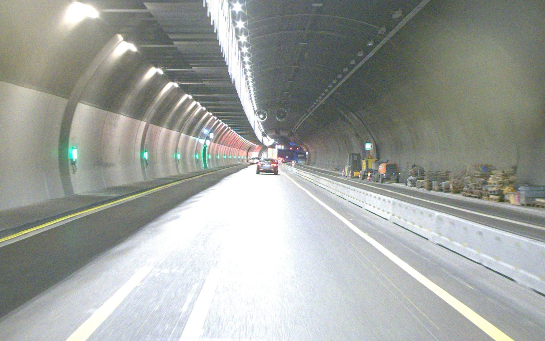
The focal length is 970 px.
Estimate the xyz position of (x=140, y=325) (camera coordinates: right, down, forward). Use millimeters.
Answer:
(-1180, 1416, 8783)

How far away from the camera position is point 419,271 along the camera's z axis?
13.2 m

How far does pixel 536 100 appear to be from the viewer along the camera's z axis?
36.8 meters

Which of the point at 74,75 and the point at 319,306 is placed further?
the point at 74,75

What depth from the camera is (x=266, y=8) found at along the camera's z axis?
41402 millimetres

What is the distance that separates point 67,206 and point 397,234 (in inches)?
361

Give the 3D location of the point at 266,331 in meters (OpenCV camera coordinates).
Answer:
(-0.04, 1.42, 8.46)

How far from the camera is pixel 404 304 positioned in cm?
1014

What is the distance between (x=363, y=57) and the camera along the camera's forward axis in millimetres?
58384

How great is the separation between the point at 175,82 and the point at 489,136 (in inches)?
607

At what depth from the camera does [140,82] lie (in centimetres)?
3904

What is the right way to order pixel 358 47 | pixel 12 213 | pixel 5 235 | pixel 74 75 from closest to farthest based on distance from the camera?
pixel 5 235 → pixel 12 213 → pixel 74 75 → pixel 358 47

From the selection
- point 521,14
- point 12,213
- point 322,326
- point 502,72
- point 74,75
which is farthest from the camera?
point 502,72

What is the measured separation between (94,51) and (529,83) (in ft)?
55.3

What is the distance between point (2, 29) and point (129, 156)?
23.3 m

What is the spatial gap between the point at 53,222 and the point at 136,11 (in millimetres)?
7383

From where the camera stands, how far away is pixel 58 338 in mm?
8105

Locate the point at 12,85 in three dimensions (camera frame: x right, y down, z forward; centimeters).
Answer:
(-600, -188, 2262)

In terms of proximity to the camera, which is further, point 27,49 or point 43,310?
point 27,49

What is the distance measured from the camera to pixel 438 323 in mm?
9061

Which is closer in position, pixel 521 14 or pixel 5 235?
pixel 5 235

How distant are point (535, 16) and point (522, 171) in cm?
977

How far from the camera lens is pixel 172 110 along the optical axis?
5435 centimetres
